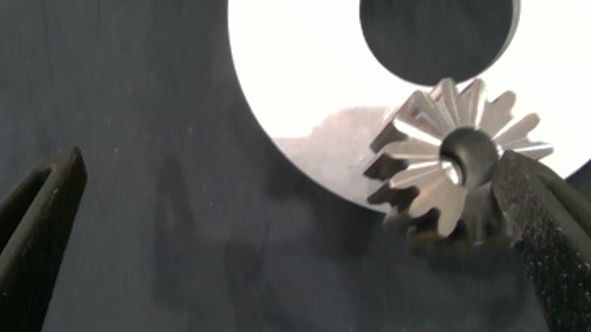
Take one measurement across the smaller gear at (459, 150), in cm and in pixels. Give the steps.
Physical size ≈ 3.8 cm
Opposite edges: (414, 220), (493, 100)
Size in pixels = √((493 − 414)² + (220 − 100)²) = 144 px
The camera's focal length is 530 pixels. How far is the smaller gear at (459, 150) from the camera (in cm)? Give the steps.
Depth = focal length × physical size / size in pixels = 530 × 3.8 / 144 = 14.0 cm
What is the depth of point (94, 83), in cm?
19.7
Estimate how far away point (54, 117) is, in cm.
20.0
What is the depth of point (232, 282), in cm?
19.8
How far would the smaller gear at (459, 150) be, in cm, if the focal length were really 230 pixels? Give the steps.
Depth = focal length × physical size / size in pixels = 230 × 3.8 / 144 = 6.1 cm
